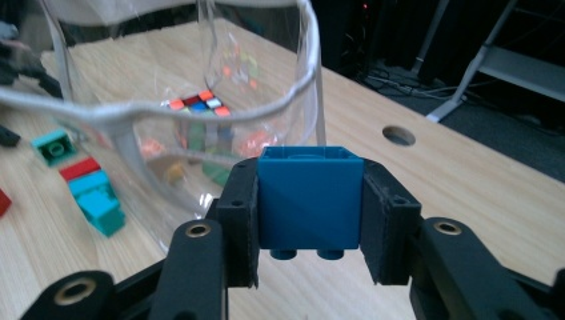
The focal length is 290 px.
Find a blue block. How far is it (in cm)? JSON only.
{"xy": [53, 148], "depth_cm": 32.1}
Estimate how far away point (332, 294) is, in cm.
25.0
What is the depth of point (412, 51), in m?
2.05
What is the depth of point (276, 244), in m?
0.09
